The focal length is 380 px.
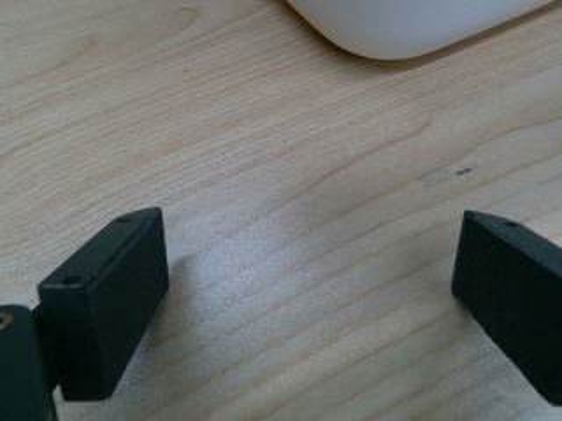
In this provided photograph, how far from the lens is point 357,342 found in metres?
0.10

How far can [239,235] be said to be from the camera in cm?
11.0

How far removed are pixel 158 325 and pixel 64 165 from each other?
6.2 cm

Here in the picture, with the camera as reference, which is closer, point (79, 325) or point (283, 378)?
point (79, 325)

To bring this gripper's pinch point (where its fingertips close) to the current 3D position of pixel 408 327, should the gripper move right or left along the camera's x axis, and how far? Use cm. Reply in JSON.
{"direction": "right", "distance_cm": 2.5}

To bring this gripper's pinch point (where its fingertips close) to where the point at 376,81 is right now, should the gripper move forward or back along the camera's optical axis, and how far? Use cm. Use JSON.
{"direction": "forward", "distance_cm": 2.6}

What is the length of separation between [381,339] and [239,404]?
3.9 centimetres

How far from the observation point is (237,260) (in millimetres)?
106

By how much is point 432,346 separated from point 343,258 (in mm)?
31

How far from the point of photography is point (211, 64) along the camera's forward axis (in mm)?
142

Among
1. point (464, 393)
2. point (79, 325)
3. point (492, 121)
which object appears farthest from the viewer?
point (492, 121)

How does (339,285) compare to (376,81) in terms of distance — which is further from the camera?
(376,81)

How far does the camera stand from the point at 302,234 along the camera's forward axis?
0.11 m

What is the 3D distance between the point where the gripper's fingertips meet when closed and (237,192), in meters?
0.03

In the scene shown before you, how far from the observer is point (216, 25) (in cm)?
15.2

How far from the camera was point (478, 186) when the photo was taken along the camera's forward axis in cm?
11.9

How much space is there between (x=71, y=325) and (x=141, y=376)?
1.55 inches

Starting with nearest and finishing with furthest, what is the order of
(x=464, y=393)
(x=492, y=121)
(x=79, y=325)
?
(x=79, y=325)
(x=464, y=393)
(x=492, y=121)

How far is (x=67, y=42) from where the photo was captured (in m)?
0.14

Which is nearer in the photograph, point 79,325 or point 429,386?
point 79,325

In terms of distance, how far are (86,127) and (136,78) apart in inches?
1.03

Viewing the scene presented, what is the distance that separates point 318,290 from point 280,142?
0.165ft

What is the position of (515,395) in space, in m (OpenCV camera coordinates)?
(0.056, 0.045, 0.092)

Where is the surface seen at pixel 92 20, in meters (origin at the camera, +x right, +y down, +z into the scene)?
(-0.077, -0.077, 0.152)

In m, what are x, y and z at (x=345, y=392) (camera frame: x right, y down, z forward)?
(0.015, 0.044, 0.091)

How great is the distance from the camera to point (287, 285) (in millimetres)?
103

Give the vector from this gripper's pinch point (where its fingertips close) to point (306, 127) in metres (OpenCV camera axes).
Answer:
(0.001, -0.036, 0.015)
